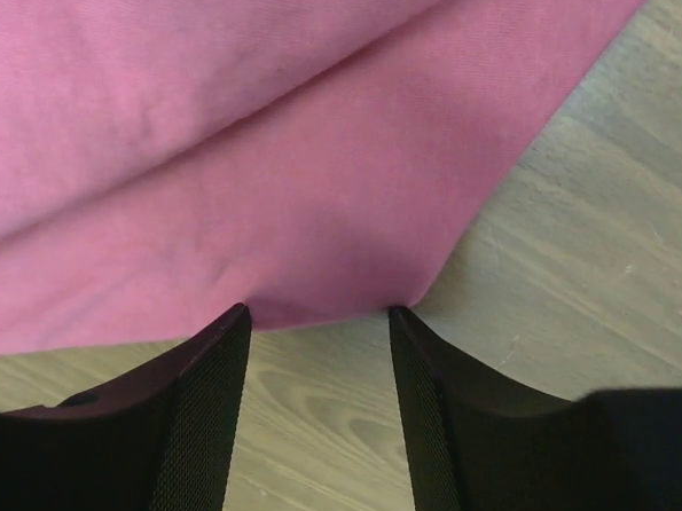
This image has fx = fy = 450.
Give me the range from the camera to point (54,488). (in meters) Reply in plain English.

The camera sees point (54,488) at a depth of 0.051 m.

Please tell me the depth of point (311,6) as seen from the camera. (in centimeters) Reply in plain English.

The camera sees point (311,6) at a depth of 10.3 cm.

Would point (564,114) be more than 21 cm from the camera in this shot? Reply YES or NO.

NO.

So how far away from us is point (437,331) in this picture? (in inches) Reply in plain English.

Point (437,331) has a depth from the camera of 6.1 in.

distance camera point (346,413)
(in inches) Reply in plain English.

From the viewpoint of this photo, point (346,413) is 7.0 in away.

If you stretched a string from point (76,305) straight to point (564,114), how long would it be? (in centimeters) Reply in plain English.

Point (76,305) and point (564,114) are 17.0 cm apart.

